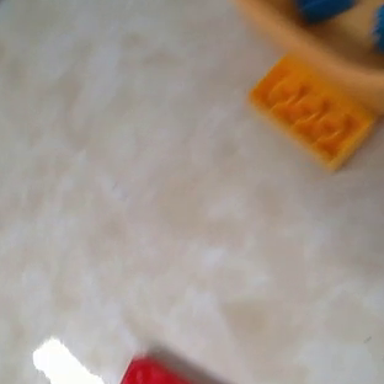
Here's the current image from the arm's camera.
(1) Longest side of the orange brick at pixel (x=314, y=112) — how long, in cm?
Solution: 6.5 cm.
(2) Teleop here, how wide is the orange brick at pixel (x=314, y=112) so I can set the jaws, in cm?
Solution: 3.6 cm.
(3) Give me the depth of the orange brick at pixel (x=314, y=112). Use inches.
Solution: 10.4 in.
